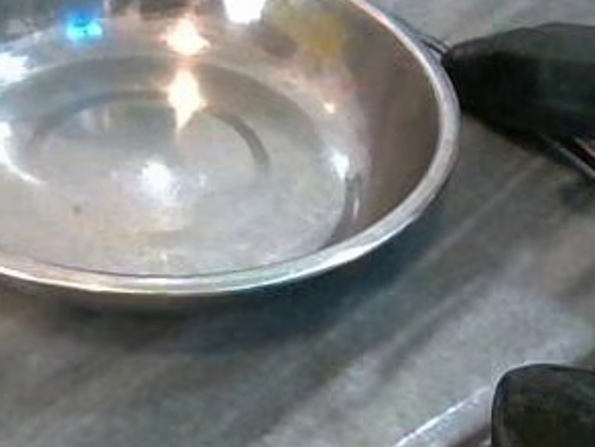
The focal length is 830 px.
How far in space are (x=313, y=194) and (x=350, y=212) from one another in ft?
0.043

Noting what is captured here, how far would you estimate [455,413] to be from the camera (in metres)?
0.202

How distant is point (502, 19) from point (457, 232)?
13.3cm

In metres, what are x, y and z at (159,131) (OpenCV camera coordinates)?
(-0.042, -0.028, 0.256)

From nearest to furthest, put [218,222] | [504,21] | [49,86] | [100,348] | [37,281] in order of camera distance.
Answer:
[37,281]
[100,348]
[218,222]
[49,86]
[504,21]

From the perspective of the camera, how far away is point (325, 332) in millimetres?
213

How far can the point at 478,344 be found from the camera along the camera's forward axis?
0.719 feet

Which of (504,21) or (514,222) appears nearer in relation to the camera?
(514,222)

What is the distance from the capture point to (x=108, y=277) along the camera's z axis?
0.554 feet

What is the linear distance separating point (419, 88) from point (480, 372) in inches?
3.34

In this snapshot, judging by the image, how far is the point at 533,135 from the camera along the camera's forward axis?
0.290 meters

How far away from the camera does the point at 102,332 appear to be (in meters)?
0.198

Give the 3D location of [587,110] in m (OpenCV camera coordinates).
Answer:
(0.082, -0.031, 0.258)

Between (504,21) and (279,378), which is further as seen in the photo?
(504,21)

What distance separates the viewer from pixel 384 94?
0.848ft

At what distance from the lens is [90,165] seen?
0.240 metres

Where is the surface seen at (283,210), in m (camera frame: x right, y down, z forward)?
(-0.004, -0.003, 0.239)

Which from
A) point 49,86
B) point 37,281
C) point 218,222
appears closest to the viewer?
point 37,281

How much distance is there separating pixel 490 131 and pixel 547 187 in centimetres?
2.9

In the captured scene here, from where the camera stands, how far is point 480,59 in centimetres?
28.0

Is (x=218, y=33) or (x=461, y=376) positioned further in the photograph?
(x=218, y=33)

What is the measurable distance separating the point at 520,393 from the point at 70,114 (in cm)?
18.7

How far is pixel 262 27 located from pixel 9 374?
0.147 m
